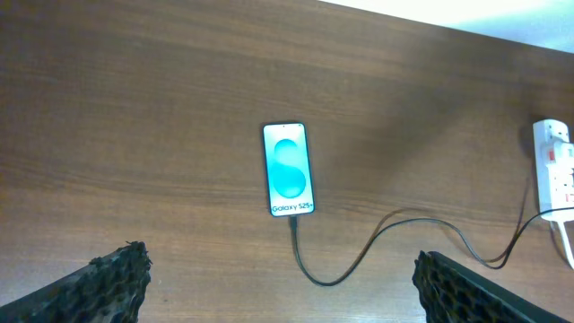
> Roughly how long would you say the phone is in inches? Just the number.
6.2
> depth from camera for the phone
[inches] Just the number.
19.5
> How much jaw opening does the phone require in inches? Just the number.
2.9
